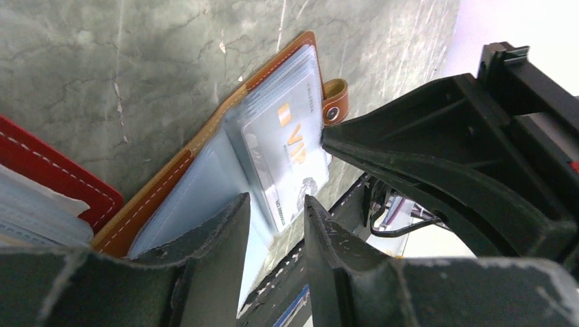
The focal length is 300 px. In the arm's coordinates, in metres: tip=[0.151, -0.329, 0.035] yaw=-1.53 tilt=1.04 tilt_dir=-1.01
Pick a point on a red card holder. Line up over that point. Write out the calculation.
Red card holder: pixel (29, 157)
Going straight down, the gripper lands at: (259, 193)
Gap right in the image ~ -0.082 m
Gap up in the image ~ 0.049 m
Image right, in the arm's axes = (cos(yaw), sin(yaw)) = (cos(-1.53), sin(-1.53)) = (0.041, -0.999)
Image up, in the arm's axes = (-sin(yaw), cos(yaw)) = (0.999, 0.041)
Move = gap right * image right + gap up * image up = -0.082 * (0.041, -0.999) + 0.049 * (0.999, 0.041) = (0.046, 0.084) m
Goal = tip + move = (0.151, -0.329) + (0.046, 0.084) = (0.197, -0.245) m
Distance to move = sqrt(0.046**2 + 0.084**2) = 0.096 m
Lined up before the move (within 0.02 m)? 0.096 >= 0.02, so no
